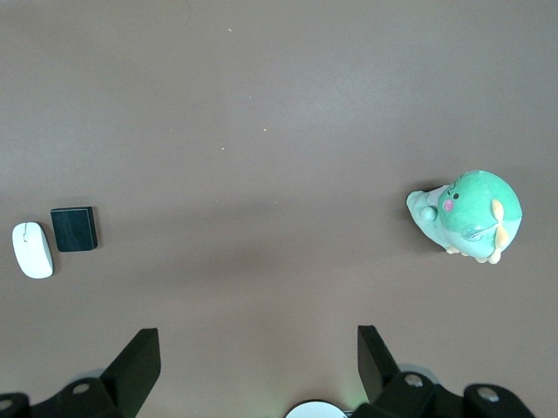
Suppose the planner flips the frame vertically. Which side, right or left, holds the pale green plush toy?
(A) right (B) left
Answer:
A
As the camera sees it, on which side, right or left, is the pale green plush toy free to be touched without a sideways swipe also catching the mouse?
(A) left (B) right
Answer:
B
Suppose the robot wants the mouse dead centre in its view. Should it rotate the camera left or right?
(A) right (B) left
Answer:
B
